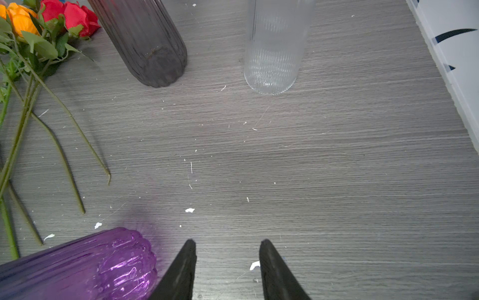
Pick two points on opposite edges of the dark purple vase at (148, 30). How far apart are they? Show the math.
True size ≈ 8.8 cm
Edge pixels: (116, 49), (171, 18)
Size in the image = √((171 - 116)² + (49 - 18)²) = 63 px
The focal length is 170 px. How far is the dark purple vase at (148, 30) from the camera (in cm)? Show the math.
Depth = focal length · true size / size in the image = 170 · 8.8 / 63 = 23.7 cm
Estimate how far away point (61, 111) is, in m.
0.32
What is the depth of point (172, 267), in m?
0.07
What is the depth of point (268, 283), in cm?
7.3
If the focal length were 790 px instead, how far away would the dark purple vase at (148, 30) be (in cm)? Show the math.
Depth = focal length · true size / size in the image = 790 · 8.8 / 63 = 110.3 cm
